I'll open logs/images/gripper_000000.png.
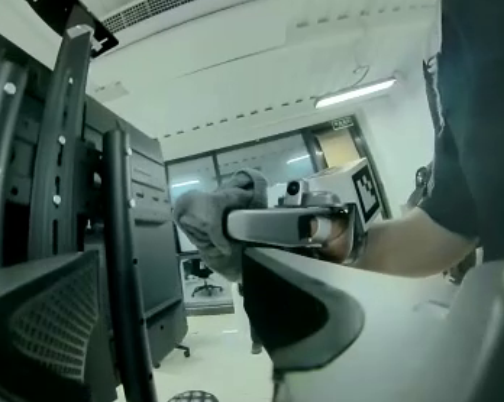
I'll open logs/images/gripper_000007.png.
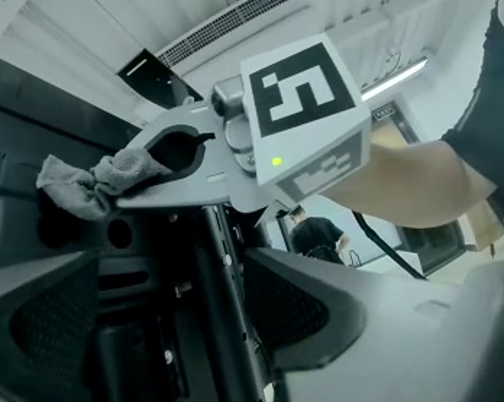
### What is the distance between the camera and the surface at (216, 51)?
About 51.4 in

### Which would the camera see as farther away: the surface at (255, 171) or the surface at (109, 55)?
The surface at (109, 55)

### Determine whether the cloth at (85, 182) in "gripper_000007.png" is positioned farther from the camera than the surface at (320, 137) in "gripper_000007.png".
Yes

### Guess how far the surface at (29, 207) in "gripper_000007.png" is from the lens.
About 4.4 in

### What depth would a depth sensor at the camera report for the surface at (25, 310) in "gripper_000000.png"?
About 1.4 in

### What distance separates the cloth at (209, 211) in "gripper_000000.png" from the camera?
About 7.2 in

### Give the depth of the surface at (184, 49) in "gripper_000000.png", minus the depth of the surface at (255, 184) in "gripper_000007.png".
47.1 in

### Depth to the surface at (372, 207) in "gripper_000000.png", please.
About 10.2 in

